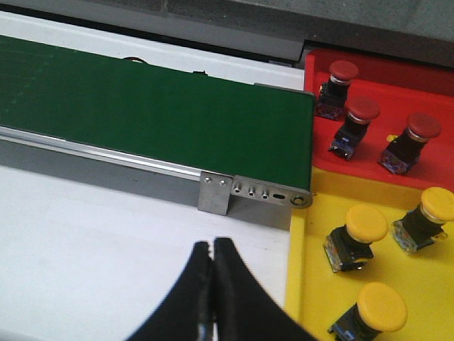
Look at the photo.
If this scene were split into depth-ordered layers for compositing, would the layer for the red button @ (424, 126) sit above the layer for the yellow button @ (382, 308)? no
Would rotating the camera to the right push the yellow tray @ (320, 293) further from the centre of view? no
What sign is the yellow button @ (382, 308)'s horizontal offset from centre if leftward counts as positive, positive or negative? negative
Would turning the camera to the left make the yellow button @ (382, 308) drift toward the edge of the frame? yes
Is the red button @ (424, 126) neither right of the centre nor in the exact middle of the photo? no
